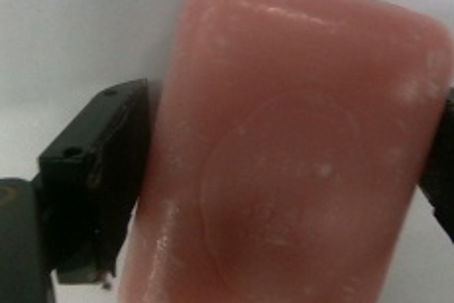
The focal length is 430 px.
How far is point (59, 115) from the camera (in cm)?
10.4
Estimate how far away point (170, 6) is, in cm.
10.0
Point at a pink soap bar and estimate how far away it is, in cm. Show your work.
Location: (309, 79)
Edges: (153, 139), (407, 200)
Span in pixels = sqrt((407 - 153)^2 + (200 - 139)^2) = 261 px
Real span ≈ 4.6 cm
Depth = focal length * real span / span in pixels = 430 * 4.6 / 261 = 7.6 cm
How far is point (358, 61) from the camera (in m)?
0.074
